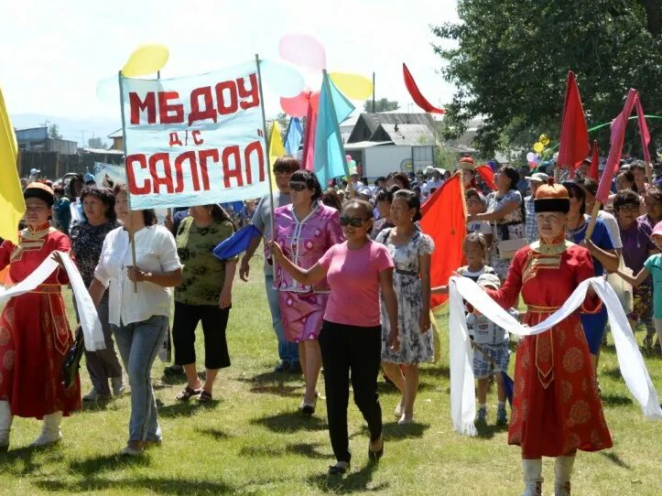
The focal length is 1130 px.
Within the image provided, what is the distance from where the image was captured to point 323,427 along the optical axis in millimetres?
8864

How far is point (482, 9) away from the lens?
135 feet

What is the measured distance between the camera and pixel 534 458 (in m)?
6.31

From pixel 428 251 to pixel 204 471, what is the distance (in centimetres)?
235

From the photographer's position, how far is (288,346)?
1140 centimetres

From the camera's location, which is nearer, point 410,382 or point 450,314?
point 450,314

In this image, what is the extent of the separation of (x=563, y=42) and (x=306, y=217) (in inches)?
1137

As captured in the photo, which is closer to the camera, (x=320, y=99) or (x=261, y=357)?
(x=320, y=99)

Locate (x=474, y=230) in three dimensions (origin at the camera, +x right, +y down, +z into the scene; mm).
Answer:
(1641, -204, 12898)

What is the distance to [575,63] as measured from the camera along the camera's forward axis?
36052 millimetres

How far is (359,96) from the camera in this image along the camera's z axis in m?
11.8

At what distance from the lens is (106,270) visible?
8.05 m

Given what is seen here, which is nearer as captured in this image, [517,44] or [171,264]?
[171,264]

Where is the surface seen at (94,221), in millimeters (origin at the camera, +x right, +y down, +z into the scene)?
(-1963, -225, 9478)

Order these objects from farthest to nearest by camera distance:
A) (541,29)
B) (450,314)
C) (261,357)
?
(541,29), (261,357), (450,314)

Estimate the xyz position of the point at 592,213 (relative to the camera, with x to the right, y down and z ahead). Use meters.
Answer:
(2.03, -0.27, 8.72)

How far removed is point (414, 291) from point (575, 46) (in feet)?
94.4

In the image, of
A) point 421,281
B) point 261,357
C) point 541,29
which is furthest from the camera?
point 541,29

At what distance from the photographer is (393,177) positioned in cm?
1357

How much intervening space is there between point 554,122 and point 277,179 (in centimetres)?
3494

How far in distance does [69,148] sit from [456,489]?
7063 centimetres

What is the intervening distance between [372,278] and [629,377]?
1.77 m

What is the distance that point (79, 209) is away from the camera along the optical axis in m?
13.5
